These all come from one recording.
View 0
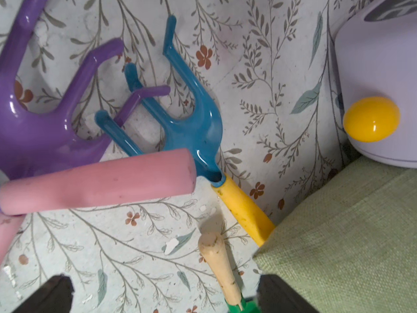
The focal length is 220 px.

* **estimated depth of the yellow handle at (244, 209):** 19 centimetres
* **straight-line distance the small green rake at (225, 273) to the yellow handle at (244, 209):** 5 centimetres
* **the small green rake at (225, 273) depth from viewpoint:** 19 centimetres
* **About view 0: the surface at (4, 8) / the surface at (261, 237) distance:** 23 centimetres
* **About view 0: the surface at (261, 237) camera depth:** 21 centimetres
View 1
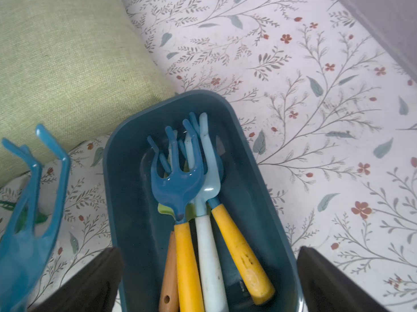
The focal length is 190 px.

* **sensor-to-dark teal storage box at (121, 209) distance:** 22 centimetres
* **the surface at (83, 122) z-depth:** 24 centimetres
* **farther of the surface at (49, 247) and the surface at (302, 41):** the surface at (302, 41)
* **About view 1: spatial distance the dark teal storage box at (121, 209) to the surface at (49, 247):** 10 centimetres
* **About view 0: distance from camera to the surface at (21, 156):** 10 centimetres
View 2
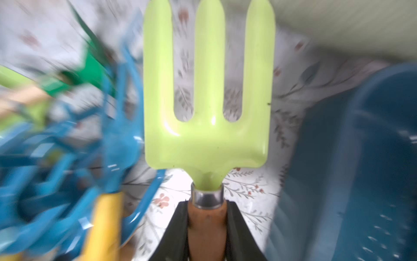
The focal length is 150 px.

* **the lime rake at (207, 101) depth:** 7 centimetres
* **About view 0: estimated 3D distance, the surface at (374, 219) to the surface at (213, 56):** 16 centimetres
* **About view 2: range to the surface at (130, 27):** 16 centimetres
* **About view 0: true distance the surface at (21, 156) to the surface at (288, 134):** 21 centimetres
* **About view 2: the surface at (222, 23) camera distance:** 7 centimetres
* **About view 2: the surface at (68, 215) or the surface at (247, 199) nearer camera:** the surface at (68, 215)
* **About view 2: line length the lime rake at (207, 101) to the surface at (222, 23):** 4 centimetres
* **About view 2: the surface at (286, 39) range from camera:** 16 centimetres
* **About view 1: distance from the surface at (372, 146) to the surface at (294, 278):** 18 centimetres
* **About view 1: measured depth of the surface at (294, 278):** 17 centimetres
